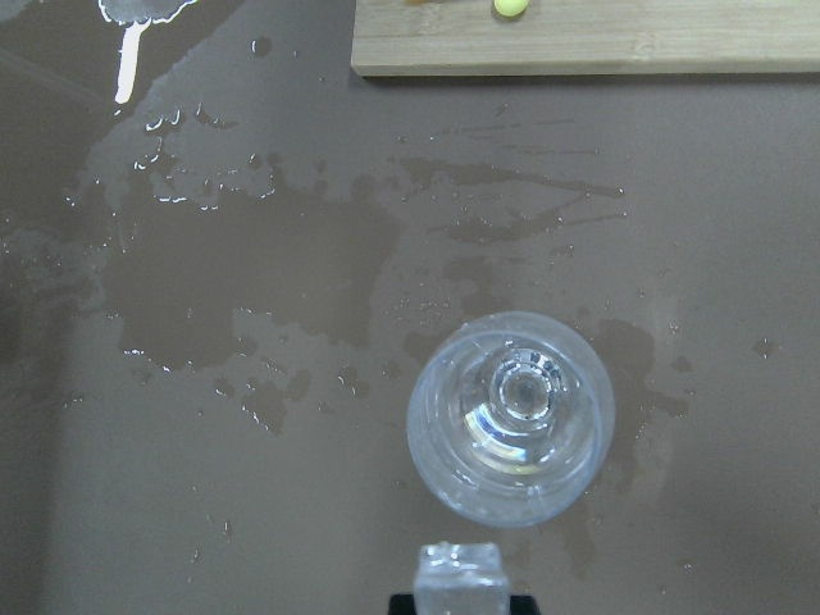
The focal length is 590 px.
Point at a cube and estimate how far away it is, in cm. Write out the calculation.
Position in the image: (463, 570)
Endpoints: (414, 578), (508, 578)
Size in pixels = 508 − 414 = 94 px
Actual size ≈ 2.6 cm
Distance = focal length × actual size ÷ size in pixels = 590 × 2.6 ÷ 94 = 16.3 cm
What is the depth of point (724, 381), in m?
0.349
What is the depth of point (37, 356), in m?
0.480
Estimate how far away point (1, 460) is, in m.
0.485
